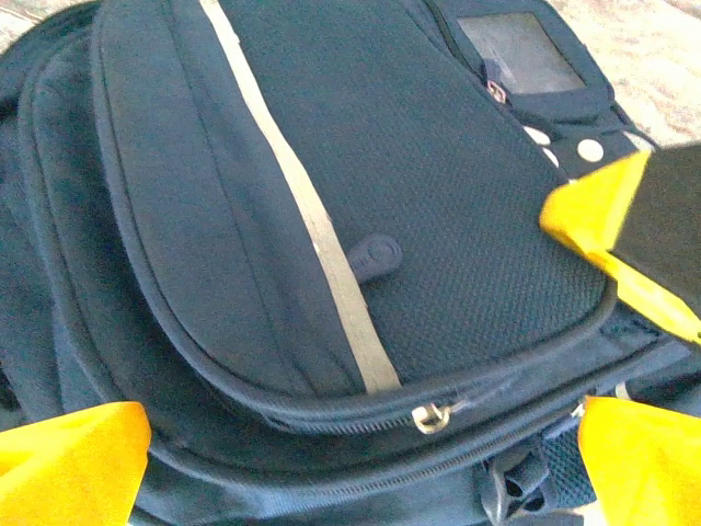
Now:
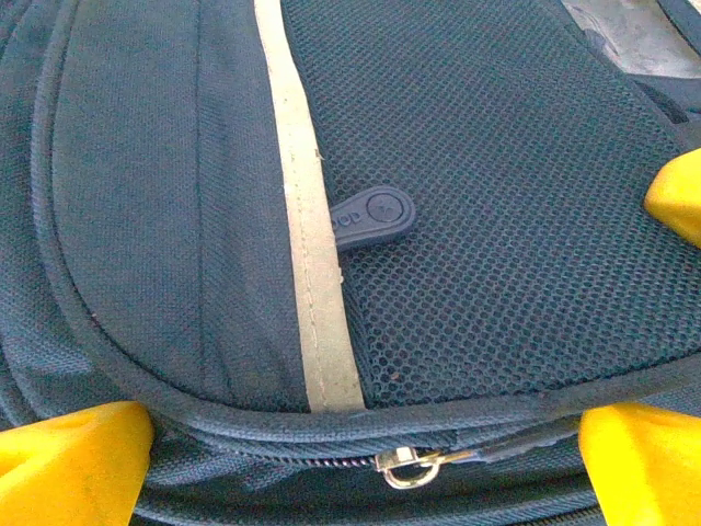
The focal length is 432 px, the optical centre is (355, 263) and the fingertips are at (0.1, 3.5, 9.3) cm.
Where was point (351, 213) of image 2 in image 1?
[359, 257]
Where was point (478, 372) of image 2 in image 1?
[460, 352]
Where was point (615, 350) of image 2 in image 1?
[534, 326]
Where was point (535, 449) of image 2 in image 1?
[499, 392]
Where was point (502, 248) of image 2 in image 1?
[459, 268]
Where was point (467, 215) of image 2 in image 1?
[432, 247]
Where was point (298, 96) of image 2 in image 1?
[302, 174]
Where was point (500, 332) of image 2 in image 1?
[468, 325]
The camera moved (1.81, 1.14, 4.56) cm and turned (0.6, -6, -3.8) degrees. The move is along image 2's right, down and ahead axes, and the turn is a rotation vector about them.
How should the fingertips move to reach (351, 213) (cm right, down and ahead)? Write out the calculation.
Match in image 1: (359, 257)
Lens distortion: small
Corrected for the turn = (359, 257) rotated by (-0.6, 6, 3.8) degrees = (405, 263)
Disparity in x = 405 - 351 = 54 px
Pixels from centre = 405 - 355 = 50 px
Depth = (focal length · move right - pixels from centre · move ahead) / disparity = (432 · 1.81 - 50 · 4.56) / 54 = (781.92 - 228) / 54 = 553.92 / 54 = 10.3 cm
Right of the camera = (x - centre x) · depth / focal length = (351 - 355) · 10.3 / 432 = -0.1 cm
Down from the camera = (y - centre y) · depth / focal length = (213 - 263) · 10.3 / 432 = -1.2 cm
From the fingertips = (right, down, depth) - fingertips = (-0.1, -1.2, 10.3) - (0.1, 3.5, 9.3) = (-0.2, -4.7, 1.0) cm
Between the fingers? no
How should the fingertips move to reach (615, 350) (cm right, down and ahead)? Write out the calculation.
Match in image 1: (534, 326)
Lens distortion: small
Corrected for the turn = (534, 326) rotated by (-0.6, 6, 3.8) degrees = (585, 348)
Disparity in x = 585 - 615 = -30 px
Pixels from centre = 585 - 355 = 230 px
Depth = (focal length · move right - pixels from centre · move ahead) / disparity = (432 · 1.81 - 230 · 4.56) / (-30) = (781.92 - 1048.8) / (-30) = -266.88 / (-30) = 8.9 cm
Right of the camera = (x - centre x) · depth / focal length = (615 - 355) · 8.9 / 432 = 5.4 cm
Down from the camera = (y - centre y) · depth / focal length = (350 - 263) · 8.9 / 432 = 1.8 cm
From the fingertips = (right, down, depth) - fingertips = (5.4, 1.8, 8.9) - (0.1, 3.5, 9.3) = (5.3, -1.7, -0.4) cm
Between the fingers? no
